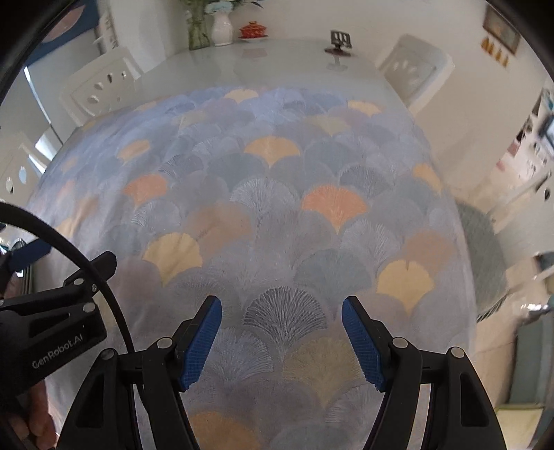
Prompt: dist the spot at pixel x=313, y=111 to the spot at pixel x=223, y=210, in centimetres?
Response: 19.4

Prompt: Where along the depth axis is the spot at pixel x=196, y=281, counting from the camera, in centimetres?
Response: 15.6

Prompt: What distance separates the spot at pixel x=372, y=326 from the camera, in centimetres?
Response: 8.5

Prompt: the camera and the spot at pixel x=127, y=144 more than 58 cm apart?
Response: No.

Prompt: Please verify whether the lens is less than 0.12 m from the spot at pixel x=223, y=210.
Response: No.

